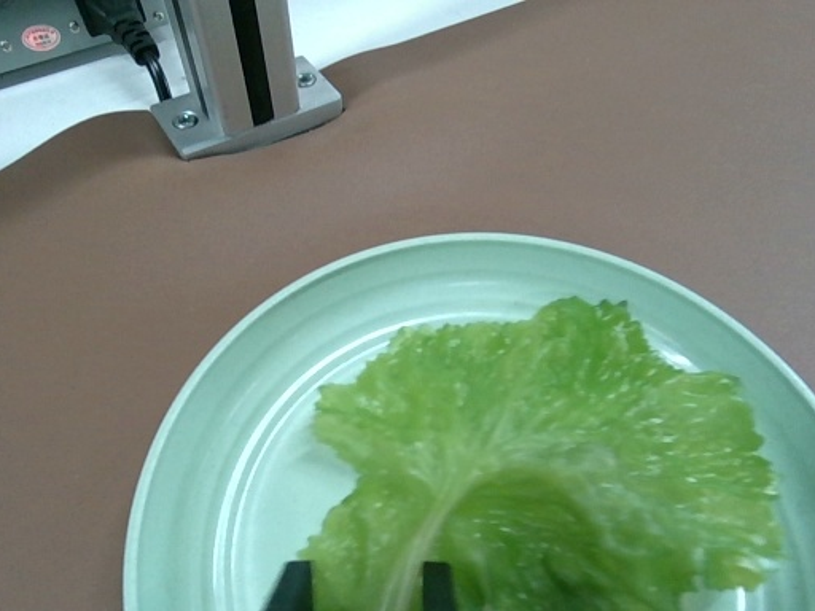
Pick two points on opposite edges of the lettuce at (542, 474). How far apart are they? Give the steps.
Physical span ≈ 12.9 cm
Edge pixels: (316, 574), (739, 388)
Apparent span = sqrt((739 - 316)^2 + (574 - 388)^2) = 462 px
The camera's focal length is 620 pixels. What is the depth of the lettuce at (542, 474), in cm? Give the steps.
Depth = focal length * physical span / apparent span = 620 * 12.9 / 462 = 17.3 cm
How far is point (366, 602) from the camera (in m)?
0.152
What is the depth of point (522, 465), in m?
0.166
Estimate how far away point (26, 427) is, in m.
0.202
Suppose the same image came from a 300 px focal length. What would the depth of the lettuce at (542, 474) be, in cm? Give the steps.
Depth = focal length * physical span / apparent span = 300 * 12.9 / 462 = 8.4 cm
